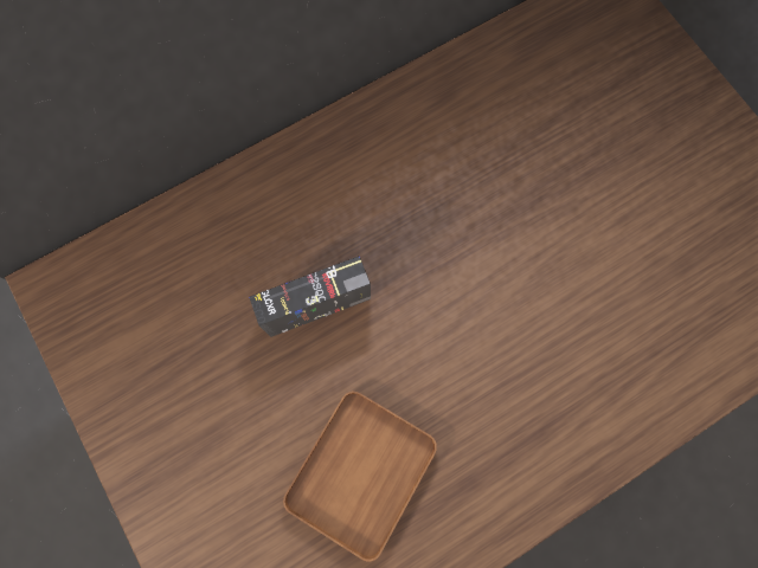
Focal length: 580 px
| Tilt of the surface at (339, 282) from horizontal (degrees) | 0 deg |
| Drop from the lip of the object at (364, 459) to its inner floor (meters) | 0.018 metres |
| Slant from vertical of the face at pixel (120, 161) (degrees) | 0 deg |
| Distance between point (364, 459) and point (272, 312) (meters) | 0.235 metres |
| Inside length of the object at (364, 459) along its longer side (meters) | 0.172 metres |
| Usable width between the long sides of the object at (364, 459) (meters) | 0.139 metres |
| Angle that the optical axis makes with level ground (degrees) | 76 deg |
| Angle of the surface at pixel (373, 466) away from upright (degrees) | 90 deg |
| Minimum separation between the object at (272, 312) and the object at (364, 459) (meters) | 0.113 metres |
